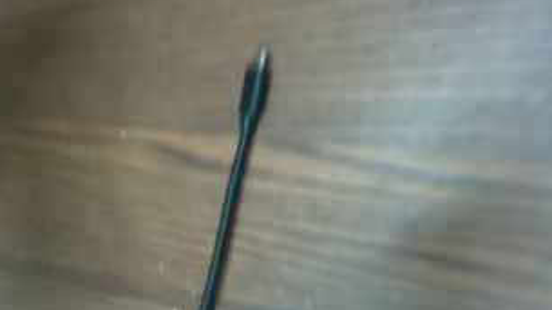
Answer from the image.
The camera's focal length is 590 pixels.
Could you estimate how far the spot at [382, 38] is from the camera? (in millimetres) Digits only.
241
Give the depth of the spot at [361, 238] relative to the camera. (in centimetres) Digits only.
24.1
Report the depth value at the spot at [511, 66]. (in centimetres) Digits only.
22.6
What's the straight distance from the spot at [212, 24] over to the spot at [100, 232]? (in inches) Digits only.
4.5
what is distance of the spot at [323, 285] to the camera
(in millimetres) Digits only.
246
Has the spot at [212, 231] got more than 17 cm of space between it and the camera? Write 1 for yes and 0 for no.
1
